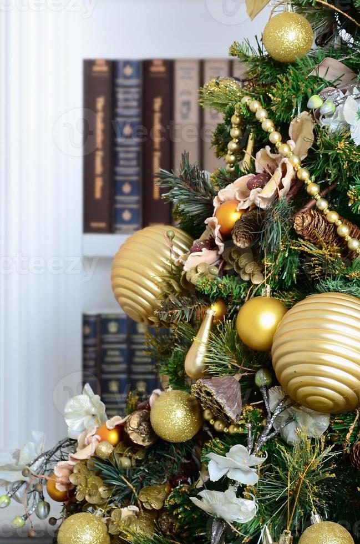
closer to camera: the brown book at x=97, y=147 or the large ribbed gold ball ornament at x=145, y=269?
That would be the large ribbed gold ball ornament.
Less than 70 centimetres between the lens and the pine cone at x=314, y=227?
No.
Need depth of the small gold glitter ball at x=176, y=416 from the camera. I need it in centimeters.
It's about 92.1 centimetres away.
